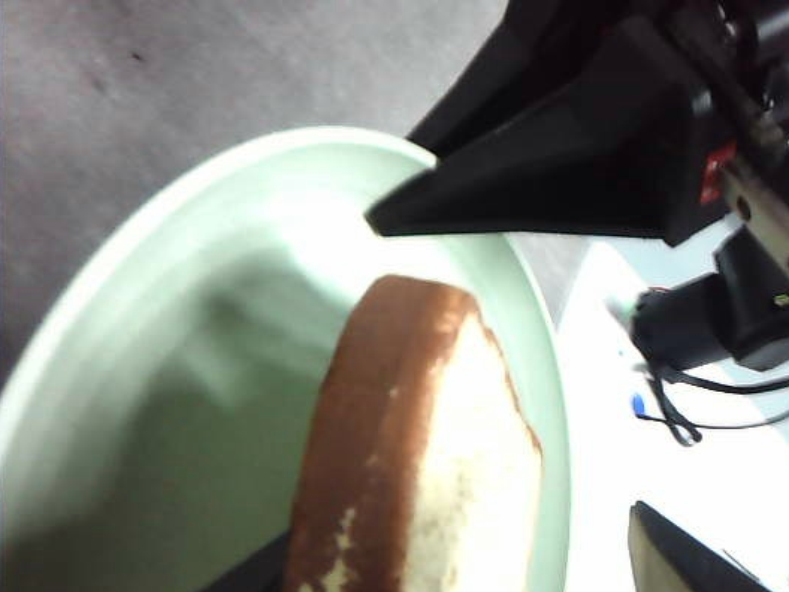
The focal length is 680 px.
Query: from the fingertips, is the plate located at column 174, row 374 under 10 cm away
Result: yes
Query: What about the slice located at column 459, row 538, within 5 cm of the jaw tips?
Result: yes
Query: Give the sideways, vertical and forward/back distances from the fingertips to the bread located at column 413, row 507. Measure in cm. Round it.
Result: left by 1 cm / up by 2 cm / back by 3 cm
